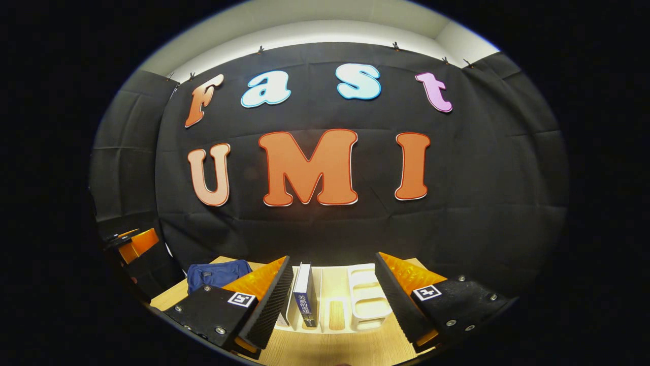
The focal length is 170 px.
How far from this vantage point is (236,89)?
1.692 ft

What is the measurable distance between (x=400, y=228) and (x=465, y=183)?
0.506 metres

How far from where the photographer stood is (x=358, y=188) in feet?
2.048

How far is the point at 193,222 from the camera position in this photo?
59.7cm

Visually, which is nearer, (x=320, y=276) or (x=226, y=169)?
(x=320, y=276)

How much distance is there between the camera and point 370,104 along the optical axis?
1.934 feet

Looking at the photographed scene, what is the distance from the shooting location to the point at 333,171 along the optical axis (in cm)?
60.1

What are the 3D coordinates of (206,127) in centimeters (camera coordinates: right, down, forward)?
(-52.5, -30.1, 53.4)

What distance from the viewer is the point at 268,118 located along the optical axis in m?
0.556

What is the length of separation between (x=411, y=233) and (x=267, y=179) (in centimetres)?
70.5

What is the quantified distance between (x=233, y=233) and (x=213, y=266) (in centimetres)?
21.8

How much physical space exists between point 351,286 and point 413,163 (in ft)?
1.936

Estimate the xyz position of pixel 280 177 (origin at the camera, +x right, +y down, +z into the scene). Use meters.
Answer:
(-0.169, -0.043, 0.592)

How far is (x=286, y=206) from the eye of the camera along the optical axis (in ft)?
2.044

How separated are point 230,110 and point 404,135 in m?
0.754

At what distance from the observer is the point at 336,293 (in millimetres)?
473

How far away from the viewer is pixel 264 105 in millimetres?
547

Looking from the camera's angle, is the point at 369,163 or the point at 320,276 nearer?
the point at 320,276

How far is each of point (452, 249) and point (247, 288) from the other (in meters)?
1.074

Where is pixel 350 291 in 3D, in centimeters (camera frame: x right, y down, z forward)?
(7.1, 33.2, 36.8)
